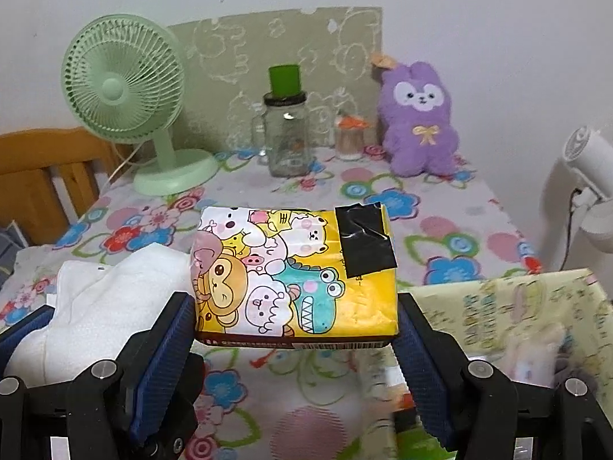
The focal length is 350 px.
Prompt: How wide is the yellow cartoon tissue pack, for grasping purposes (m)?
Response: 0.069 meters

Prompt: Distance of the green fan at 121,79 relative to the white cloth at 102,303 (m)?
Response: 0.437 meters

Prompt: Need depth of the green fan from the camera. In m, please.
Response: 0.442 meters

